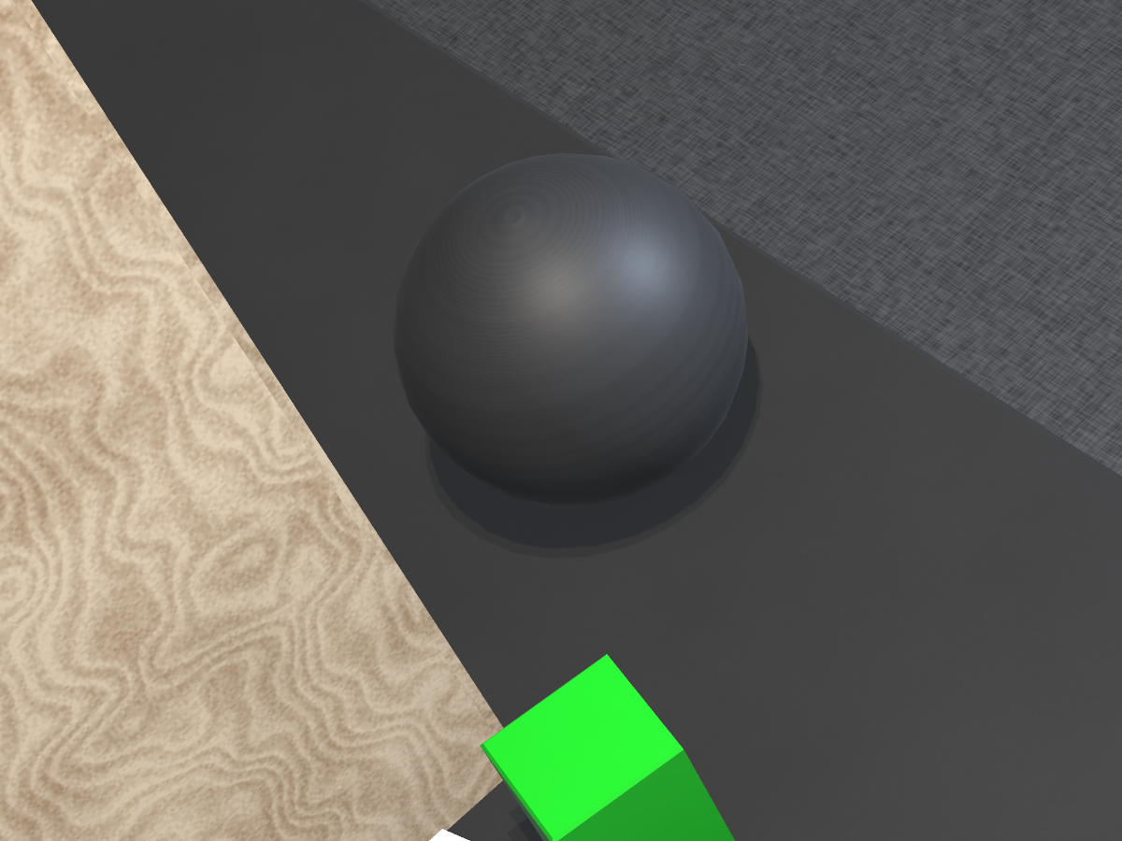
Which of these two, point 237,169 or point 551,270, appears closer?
point 551,270

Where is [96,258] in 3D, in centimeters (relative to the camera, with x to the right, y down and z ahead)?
(-7.1, -2.5, 43.4)

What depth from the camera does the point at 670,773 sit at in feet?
1.666

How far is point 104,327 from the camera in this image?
44.1cm

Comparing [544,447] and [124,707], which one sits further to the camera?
[544,447]

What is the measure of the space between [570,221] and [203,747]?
124 millimetres

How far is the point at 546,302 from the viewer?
0.543 metres

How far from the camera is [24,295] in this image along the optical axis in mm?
429

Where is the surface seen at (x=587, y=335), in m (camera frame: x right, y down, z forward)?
(0.005, -0.016, 0.543)

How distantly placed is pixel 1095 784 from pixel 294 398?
212 millimetres

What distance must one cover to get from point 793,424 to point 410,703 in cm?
11.0

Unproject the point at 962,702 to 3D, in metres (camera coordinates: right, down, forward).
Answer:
(0.076, 0.053, 0.539)

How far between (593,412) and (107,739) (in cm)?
11.7

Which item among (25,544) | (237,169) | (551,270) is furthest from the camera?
(237,169)

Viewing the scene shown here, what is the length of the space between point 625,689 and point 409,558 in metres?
0.099

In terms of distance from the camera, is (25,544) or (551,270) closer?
(25,544)

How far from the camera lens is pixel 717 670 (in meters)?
0.561

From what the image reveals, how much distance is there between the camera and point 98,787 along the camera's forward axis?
1.616 feet

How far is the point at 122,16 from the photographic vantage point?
746 mm

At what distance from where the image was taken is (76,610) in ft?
1.536

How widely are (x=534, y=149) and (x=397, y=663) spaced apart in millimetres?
180

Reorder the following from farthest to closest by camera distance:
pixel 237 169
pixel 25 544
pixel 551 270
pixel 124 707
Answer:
pixel 237 169
pixel 551 270
pixel 124 707
pixel 25 544

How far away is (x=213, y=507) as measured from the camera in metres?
0.475
